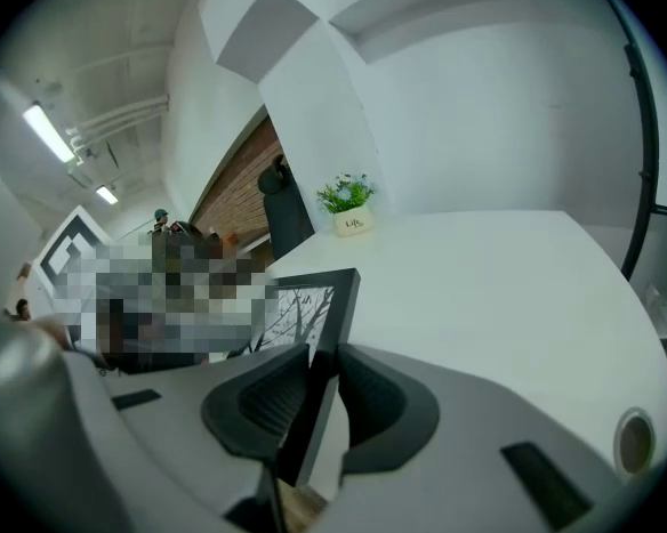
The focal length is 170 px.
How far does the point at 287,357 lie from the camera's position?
3.46 inches

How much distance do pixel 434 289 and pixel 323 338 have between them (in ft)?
0.633

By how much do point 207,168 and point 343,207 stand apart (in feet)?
5.543

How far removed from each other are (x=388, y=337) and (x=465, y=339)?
0.287ft

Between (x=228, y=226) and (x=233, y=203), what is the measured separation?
570mm

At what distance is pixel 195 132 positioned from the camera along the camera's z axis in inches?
43.17

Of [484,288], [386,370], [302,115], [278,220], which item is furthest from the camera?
[278,220]

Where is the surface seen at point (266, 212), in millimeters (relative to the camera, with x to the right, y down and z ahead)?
(-459, -368, 1109)

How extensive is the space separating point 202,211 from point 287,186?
2.691m

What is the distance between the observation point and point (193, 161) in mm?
1432

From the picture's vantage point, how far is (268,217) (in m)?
1.092

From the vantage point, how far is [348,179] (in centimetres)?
46.5

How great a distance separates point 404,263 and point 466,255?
11.4cm

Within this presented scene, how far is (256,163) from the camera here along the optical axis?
108.9cm

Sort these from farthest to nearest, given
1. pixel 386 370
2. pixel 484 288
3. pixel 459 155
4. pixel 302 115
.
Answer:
pixel 302 115 → pixel 459 155 → pixel 484 288 → pixel 386 370

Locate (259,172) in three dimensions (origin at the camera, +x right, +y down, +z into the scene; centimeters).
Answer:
(-54.7, -69.6, 112.8)

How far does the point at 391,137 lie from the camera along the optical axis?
1.497 feet

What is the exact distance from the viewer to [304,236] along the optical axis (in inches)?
32.57

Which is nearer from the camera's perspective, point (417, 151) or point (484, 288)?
point (484, 288)

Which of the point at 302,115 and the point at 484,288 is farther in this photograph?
the point at 302,115

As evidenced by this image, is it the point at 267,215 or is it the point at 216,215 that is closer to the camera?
the point at 267,215

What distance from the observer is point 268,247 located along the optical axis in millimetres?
1472

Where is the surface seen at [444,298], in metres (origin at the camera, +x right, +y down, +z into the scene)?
(0.152, 0.045, 0.213)
